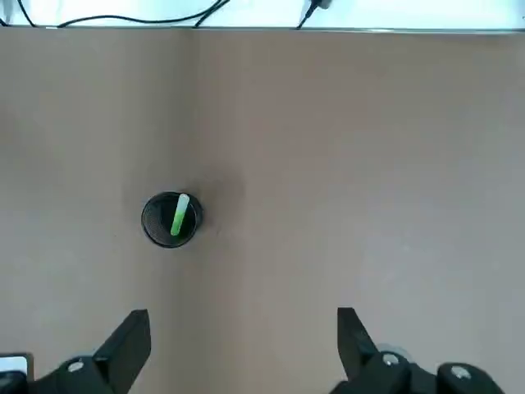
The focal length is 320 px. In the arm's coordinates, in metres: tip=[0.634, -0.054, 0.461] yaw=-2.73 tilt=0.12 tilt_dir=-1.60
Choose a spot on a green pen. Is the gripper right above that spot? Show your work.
Green pen: at (183, 201)
Spot straight below the gripper: (248, 225)
Offset right in the picture ≈ -0.101 m
Offset up in the picture ≈ 0.048 m
Picture right, in the arm's axes = (cos(yaw), sin(yaw)) = (cos(-2.73), sin(-2.73)) = (-0.916, -0.400)
Picture up, in the arm's axes = (-sin(yaw), cos(yaw)) = (0.400, -0.916)
Move = offset right · picture right + offset up · picture up = -0.101 · (-0.916, -0.400) + 0.048 · (0.400, -0.916) = (0.112, -0.004) m
Target = tip + move = (0.634, -0.054) + (0.112, -0.004) = (0.746, -0.058) m
Distance to move = √(0.112² + (-0.004)²) = 0.112 m
Lined up (within 0.02 m)? 0.112 ≥ 0.02, so no
